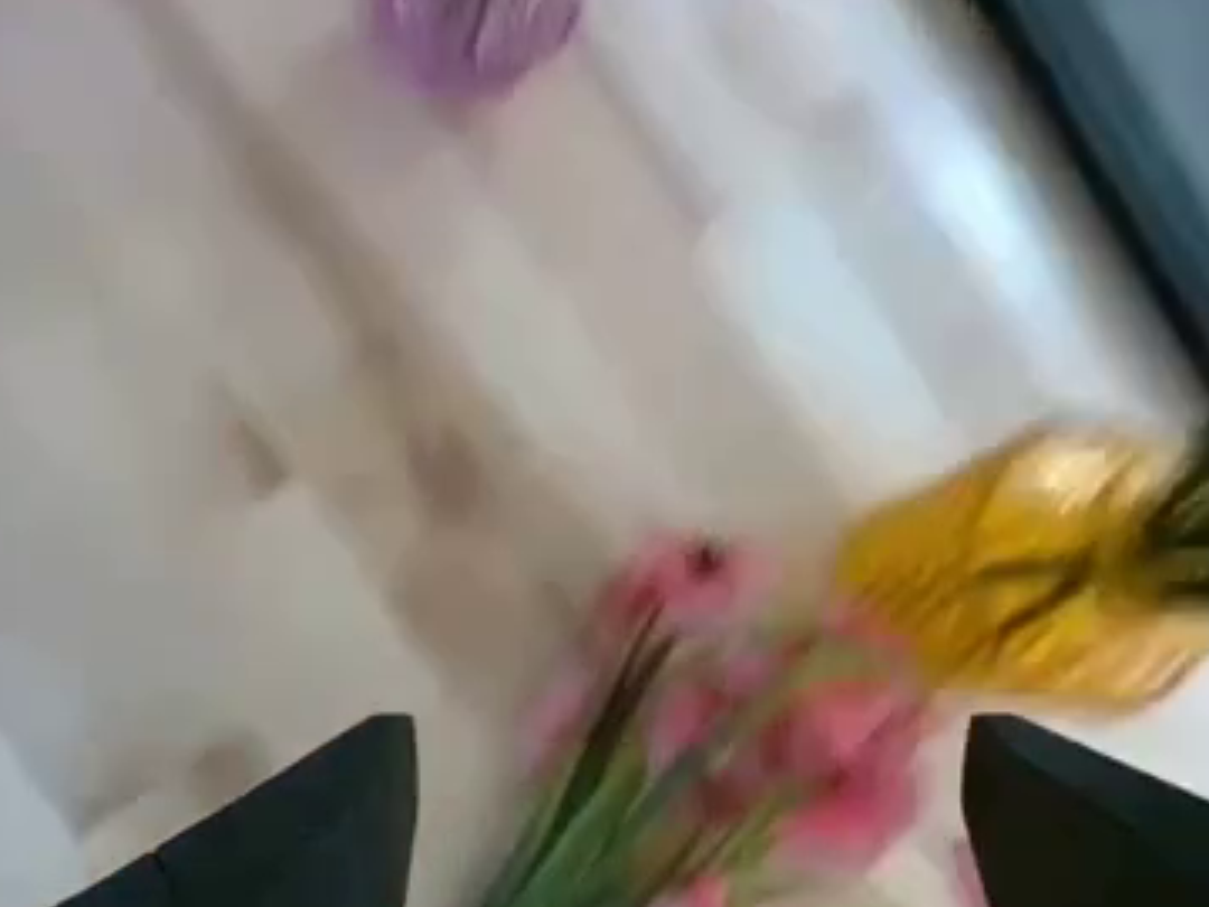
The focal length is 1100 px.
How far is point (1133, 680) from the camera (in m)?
0.250
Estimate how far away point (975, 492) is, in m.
0.272
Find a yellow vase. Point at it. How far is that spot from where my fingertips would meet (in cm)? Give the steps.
Where the fingertips would meet: at (721, 768), depth ~ 10.9 cm
Yellow vase: at (992, 562), depth ~ 26.4 cm
Forward = object depth - fingertip depth = 26.4 - 10.9 = 15.5 cm
Right of the fingertips ~ 8.1 cm
Down from the fingertips ~ -2.3 cm
Straight-line distance = sqrt(forward**2 + right**2 + down**2) = sqrt(15.5**2 + 8.1**2 + (-2.3)**2) = 17.6 cm
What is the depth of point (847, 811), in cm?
23.5
